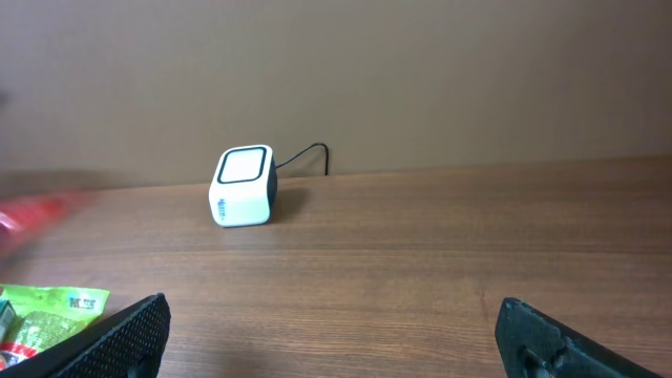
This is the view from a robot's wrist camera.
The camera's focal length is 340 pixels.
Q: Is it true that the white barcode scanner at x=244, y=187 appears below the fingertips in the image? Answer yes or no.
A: No.
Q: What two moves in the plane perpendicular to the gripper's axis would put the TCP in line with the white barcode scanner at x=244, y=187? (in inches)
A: Shift 5.2 inches to the left and 5.3 inches down.
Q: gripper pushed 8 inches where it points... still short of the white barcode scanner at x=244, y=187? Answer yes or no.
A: Yes.
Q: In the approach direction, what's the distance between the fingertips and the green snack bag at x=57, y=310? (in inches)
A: About 7.9 inches along the axis.
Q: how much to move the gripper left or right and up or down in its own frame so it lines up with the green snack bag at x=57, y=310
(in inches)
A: Aligning the claw with the green snack bag at x=57, y=310 in the end effector's frame takes 11.7 inches to the left and 7.9 inches down.
